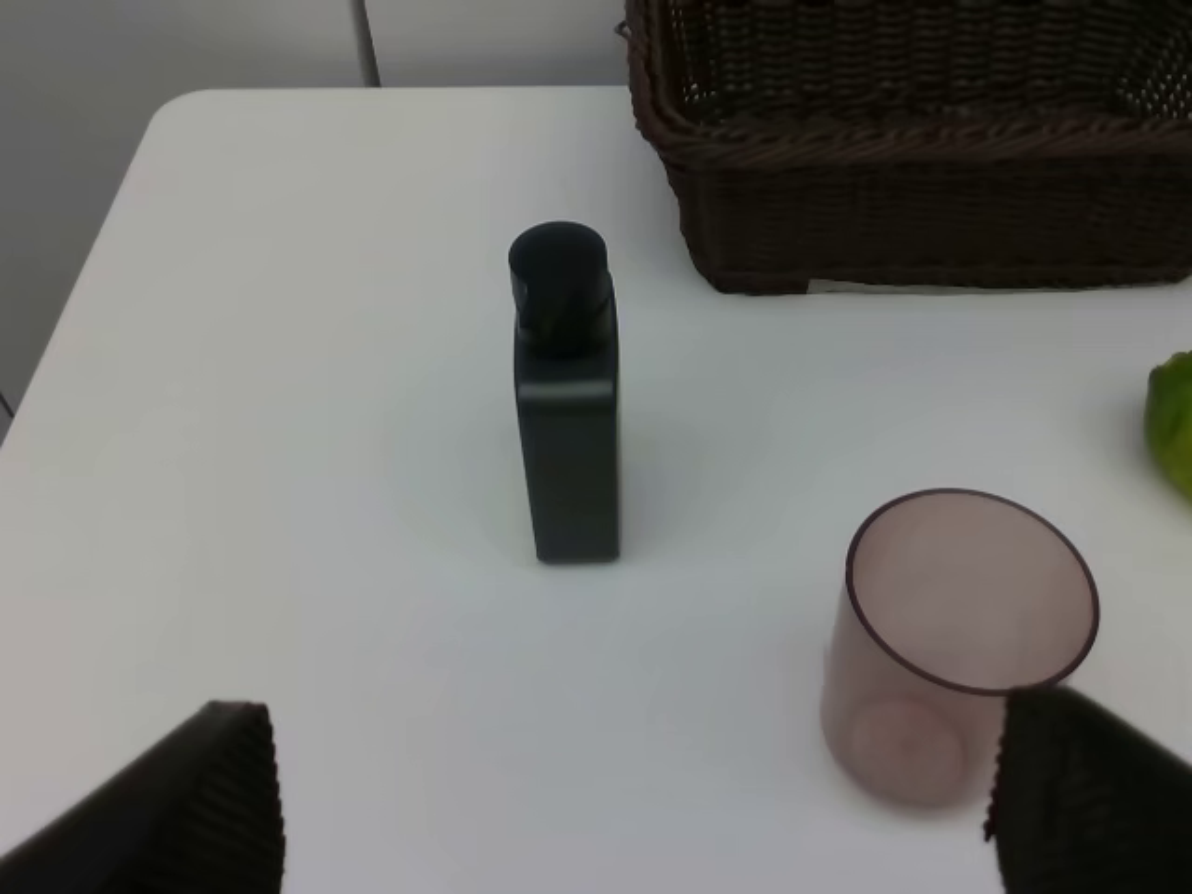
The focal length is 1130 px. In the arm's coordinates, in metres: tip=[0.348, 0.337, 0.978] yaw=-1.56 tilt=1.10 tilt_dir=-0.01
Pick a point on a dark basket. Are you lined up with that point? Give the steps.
Dark basket: pixel (894, 187)
Going straight down, the gripper lands: below the picture
Error right in the picture ~ 0.126 m
Error up in the picture ~ 0.327 m
Picture right, in the arm's axes = (cos(yaw), sin(yaw)) = (cos(-1.56), sin(-1.56)) = (0.011, -1.000)
Picture up, in the arm's axes = (-sin(yaw), cos(yaw)) = (1.000, 0.011)
Move = error right * picture right + error up * picture up = 0.126 * (0.011, -1.000) + 0.327 * (1.000, 0.011) = (0.328, -0.122) m
Goal = tip + move = (0.348, 0.337) + (0.328, -0.122) = (0.676, 0.215) m
Length of the move = sqrt(0.328**2 + (-0.122)**2) = 0.350 m
Lined up (within 0.02 m)? 0.350 >= 0.02, so no
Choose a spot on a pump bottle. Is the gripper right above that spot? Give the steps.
Pump bottle: pixel (563, 399)
Going straight down, the gripper lands: below the picture
Error right in the picture ~ -0.008 m
Error up in the picture ~ 0.183 m
Picture right, in the arm's axes = (cos(yaw), sin(yaw)) = (cos(-1.56), sin(-1.56)) = (0.011, -1.000)
Picture up, in the arm's axes = (-sin(yaw), cos(yaw)) = (1.000, 0.011)
Move = error right * picture right + error up * picture up = -0.008 * (0.011, -1.000) + 0.183 * (1.000, 0.011) = (0.183, 0.010) m
Goal = tip + move = (0.348, 0.337) + (0.183, 0.010) = (0.531, 0.347) m
Length of the move = sqrt(0.183**2 + 0.010**2) = 0.183 m
Lined up (within 0.02 m)? 0.183 >= 0.02, so no
